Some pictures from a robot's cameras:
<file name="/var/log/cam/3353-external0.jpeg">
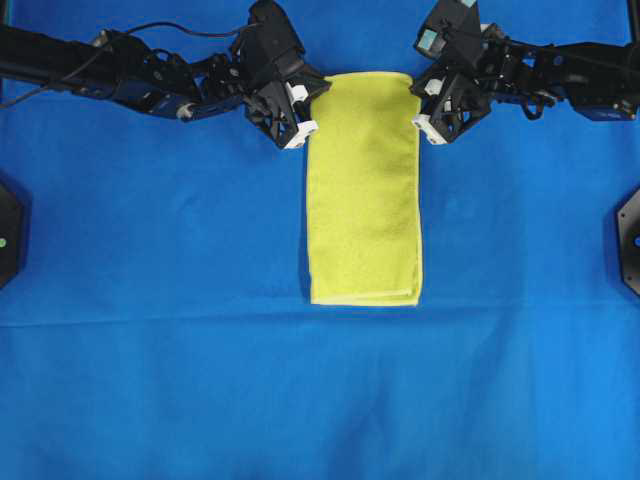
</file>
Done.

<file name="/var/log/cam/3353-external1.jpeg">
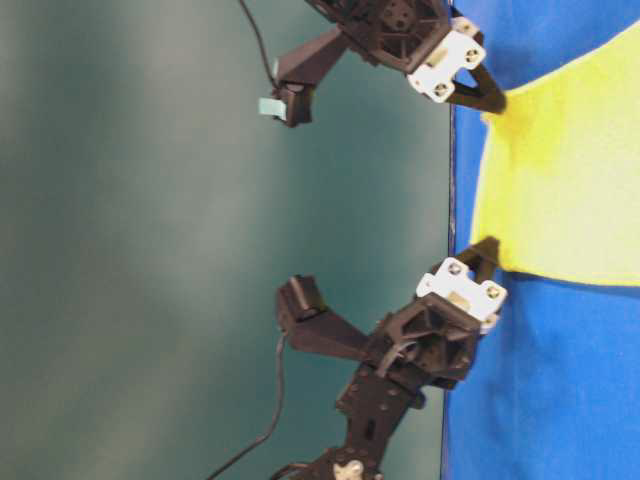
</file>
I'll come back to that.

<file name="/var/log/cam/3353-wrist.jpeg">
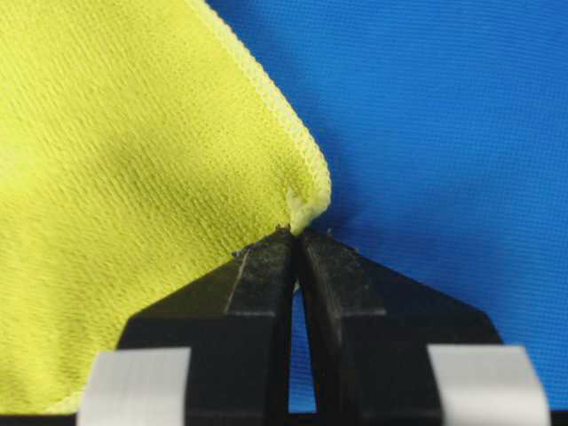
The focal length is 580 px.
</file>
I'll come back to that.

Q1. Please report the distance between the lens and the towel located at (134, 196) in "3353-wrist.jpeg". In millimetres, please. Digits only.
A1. 173

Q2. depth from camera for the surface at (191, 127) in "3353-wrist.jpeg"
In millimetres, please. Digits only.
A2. 175

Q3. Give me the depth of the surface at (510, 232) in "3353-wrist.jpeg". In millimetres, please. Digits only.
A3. 163

